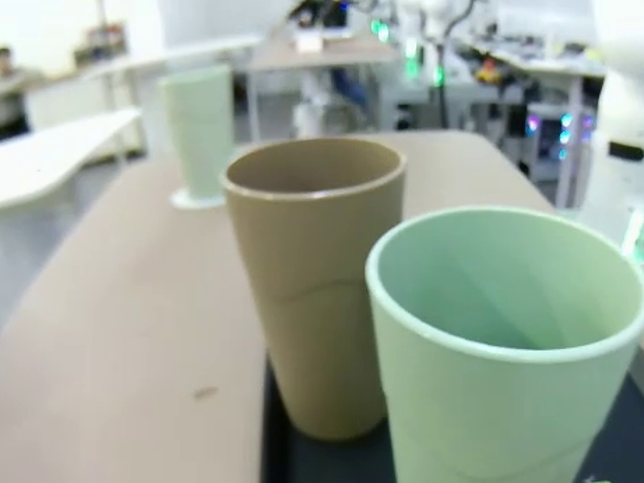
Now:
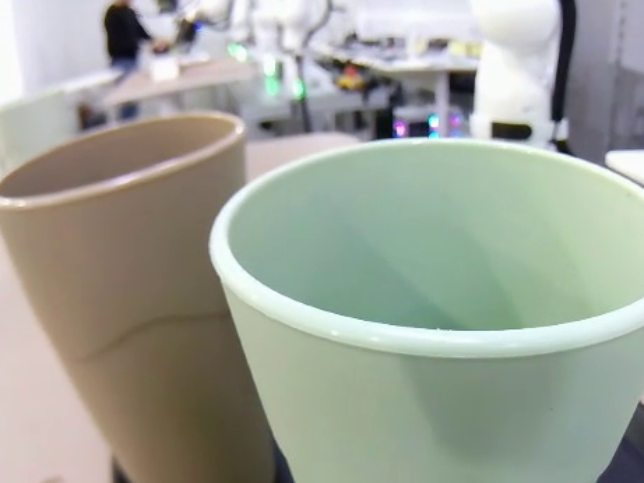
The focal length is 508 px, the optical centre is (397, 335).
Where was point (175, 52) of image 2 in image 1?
[319, 25]
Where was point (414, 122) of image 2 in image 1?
[547, 119]
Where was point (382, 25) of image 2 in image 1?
[521, 23]
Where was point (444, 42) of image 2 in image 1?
[581, 47]
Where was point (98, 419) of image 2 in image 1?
[277, 341]
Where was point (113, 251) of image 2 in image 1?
[320, 236]
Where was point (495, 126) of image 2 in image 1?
[612, 145]
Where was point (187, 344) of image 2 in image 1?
[354, 298]
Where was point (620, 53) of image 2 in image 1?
out of view
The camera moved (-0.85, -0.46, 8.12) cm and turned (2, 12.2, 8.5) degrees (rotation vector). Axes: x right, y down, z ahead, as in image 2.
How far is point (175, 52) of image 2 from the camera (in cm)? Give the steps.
Same point in image 1: (319, 25)
Lens distortion: too large to triangulate
Depth: about 170.7 cm
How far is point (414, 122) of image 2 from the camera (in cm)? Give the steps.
Same point in image 1: (547, 119)
Lens distortion: too large to triangulate
Depth: about 261.9 cm
